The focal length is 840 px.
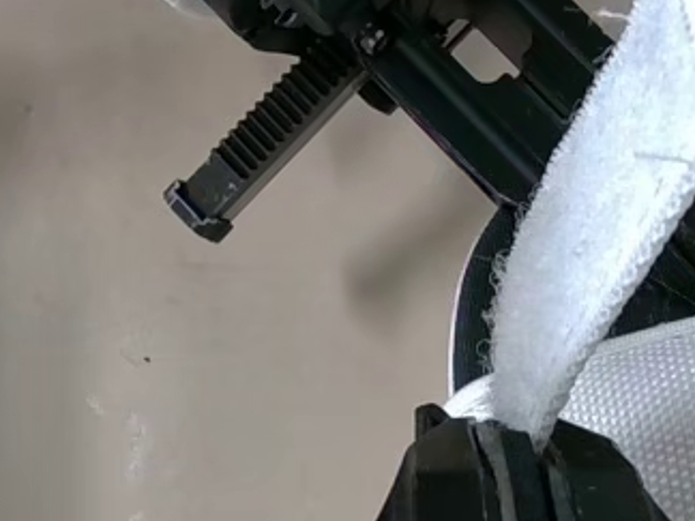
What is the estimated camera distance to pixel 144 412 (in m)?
0.20

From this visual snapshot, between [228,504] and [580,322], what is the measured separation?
0.431ft

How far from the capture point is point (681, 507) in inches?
4.22

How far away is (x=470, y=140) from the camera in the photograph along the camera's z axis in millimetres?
147

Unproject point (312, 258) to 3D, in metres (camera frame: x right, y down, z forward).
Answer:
(-0.008, 0.000, 0.202)

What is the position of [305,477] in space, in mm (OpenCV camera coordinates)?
(-9, 48, 184)

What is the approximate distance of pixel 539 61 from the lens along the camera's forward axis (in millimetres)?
148

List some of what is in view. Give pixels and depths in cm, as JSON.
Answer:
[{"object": "strap", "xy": [666, 80], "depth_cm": 7.0}]

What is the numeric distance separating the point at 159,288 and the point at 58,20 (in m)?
0.10

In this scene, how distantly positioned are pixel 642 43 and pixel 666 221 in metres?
0.02

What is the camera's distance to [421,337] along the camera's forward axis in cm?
18.6

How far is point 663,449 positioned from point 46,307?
0.17 m

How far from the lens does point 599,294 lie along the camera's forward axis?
0.239ft

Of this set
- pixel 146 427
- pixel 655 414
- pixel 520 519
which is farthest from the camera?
pixel 146 427

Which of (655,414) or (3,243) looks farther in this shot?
(3,243)

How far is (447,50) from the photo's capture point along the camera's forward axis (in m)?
0.15

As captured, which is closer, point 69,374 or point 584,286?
point 584,286

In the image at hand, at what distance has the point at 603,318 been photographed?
72mm
